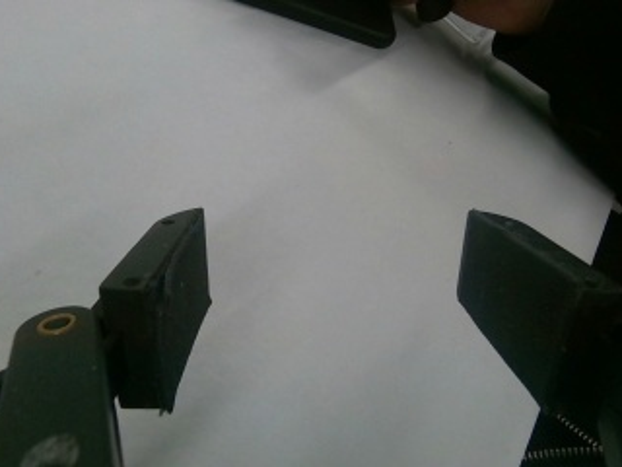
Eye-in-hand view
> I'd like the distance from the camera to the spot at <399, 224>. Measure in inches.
Approximately 8.6 in.
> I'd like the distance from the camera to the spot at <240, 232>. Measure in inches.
Approximately 7.1 in.
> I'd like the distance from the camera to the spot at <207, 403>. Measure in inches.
Approximately 5.7 in.
